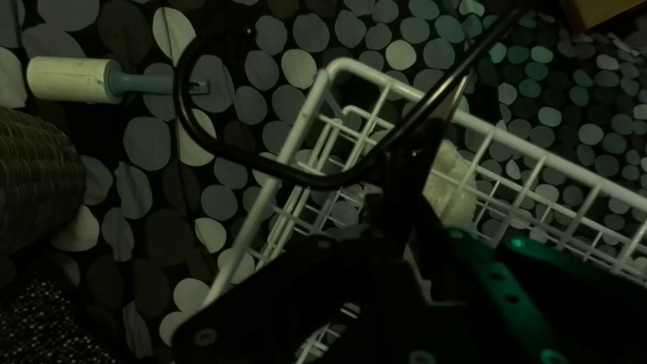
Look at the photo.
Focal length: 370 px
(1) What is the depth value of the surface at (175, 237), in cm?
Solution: The camera is 55.0 cm from the surface at (175, 237).
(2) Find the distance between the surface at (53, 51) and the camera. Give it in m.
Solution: That's 0.533 m.
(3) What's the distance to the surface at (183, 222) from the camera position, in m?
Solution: 0.550 m, roughly.
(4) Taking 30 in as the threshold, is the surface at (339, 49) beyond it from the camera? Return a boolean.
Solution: False
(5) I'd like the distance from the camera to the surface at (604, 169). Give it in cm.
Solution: It's 49.5 cm away.
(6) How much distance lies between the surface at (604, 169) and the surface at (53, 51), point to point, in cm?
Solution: My estimate is 78.3 cm.
